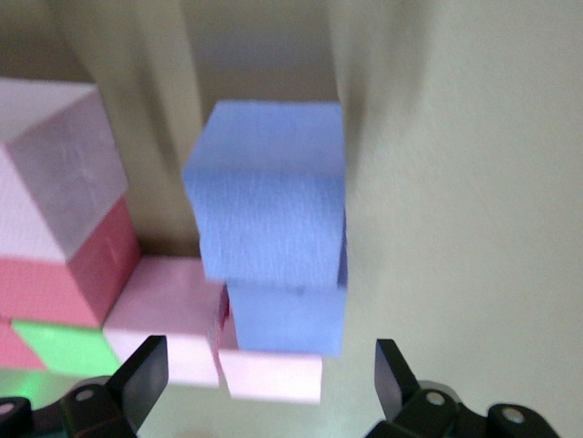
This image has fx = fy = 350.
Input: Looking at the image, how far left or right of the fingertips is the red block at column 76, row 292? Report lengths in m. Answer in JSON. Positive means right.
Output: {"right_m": -0.103}
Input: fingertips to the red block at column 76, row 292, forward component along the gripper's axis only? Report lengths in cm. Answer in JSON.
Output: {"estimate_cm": 2.0}
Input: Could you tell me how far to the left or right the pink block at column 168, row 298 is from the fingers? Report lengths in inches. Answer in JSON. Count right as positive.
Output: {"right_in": -2.7}
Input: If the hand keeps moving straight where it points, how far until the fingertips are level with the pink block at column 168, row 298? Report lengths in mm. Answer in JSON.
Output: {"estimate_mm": 55}
